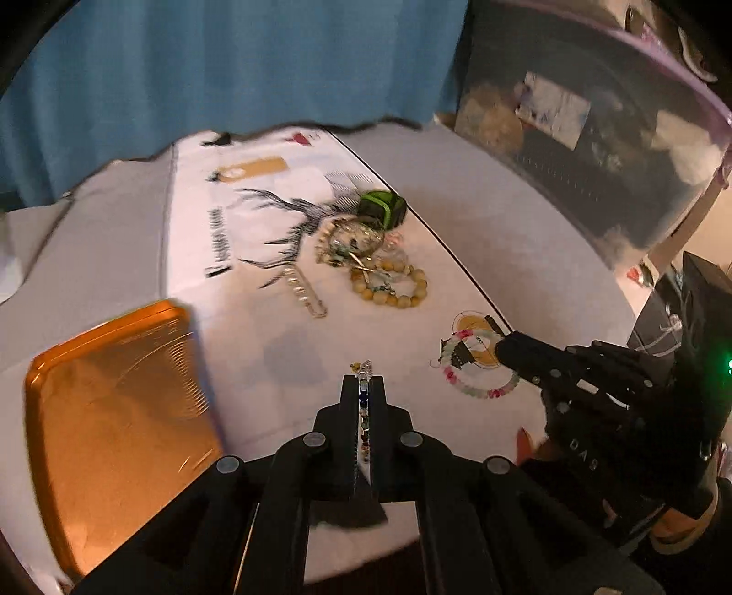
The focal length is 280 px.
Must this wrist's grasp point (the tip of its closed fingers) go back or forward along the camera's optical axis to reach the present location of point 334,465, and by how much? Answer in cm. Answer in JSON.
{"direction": "back", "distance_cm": 6.3}

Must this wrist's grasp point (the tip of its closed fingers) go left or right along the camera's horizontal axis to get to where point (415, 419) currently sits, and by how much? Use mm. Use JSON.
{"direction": "right", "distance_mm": 40}

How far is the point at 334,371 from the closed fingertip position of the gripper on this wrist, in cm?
9.2

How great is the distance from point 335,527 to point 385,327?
170mm

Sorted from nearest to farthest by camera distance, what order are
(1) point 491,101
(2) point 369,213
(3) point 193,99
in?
(2) point 369,213, (3) point 193,99, (1) point 491,101

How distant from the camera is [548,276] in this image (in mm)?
328

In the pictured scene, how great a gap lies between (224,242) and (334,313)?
15.5 cm

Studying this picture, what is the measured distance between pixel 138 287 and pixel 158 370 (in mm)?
110

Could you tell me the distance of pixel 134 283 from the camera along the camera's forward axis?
0.767 ft

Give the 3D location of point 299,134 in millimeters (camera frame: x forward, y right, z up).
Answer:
(475, -129, 352)

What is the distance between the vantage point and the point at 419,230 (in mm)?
336

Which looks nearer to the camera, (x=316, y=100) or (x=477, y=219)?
(x=477, y=219)

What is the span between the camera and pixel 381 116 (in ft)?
1.619

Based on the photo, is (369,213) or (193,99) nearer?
(369,213)

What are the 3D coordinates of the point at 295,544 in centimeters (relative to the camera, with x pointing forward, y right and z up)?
(3.8, -1.3, -4.3)

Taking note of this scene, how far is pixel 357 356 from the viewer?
0.750 ft

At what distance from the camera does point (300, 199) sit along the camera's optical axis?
1.120 feet

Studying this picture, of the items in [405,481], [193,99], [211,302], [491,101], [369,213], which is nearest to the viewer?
[405,481]

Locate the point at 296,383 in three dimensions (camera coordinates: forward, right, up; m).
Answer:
(0.208, -0.052, -0.056)

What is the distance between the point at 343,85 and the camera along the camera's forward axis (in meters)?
0.396

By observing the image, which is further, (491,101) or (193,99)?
(491,101)

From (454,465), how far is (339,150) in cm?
50.6

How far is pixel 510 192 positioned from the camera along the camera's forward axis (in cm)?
44.7

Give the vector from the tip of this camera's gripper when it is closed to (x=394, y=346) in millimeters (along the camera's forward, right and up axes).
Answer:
(108, 26, 4)

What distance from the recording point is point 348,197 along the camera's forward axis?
35.6 cm

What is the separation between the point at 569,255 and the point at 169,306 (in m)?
0.544

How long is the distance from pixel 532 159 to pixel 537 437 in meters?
0.535
